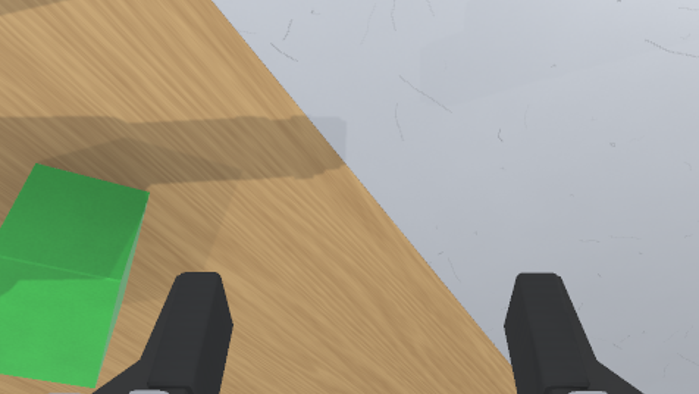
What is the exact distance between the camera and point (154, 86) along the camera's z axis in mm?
160

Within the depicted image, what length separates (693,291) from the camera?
233mm

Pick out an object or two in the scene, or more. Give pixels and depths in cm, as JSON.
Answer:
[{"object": "block", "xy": [60, 275], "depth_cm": 16.4}]

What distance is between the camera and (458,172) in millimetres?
184

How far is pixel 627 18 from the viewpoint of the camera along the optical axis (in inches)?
5.71

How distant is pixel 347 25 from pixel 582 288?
0.147 meters

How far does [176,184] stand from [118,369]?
0.130 meters

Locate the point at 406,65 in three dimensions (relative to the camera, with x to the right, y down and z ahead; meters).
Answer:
(0.015, -0.035, 0.156)

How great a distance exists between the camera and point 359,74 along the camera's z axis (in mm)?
158

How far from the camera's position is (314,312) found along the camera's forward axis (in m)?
0.241

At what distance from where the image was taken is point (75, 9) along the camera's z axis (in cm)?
14.4

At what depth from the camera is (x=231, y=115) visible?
0.550ft

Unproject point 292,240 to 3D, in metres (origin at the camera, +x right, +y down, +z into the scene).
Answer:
(-0.020, 0.015, 0.208)

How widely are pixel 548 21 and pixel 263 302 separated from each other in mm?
150
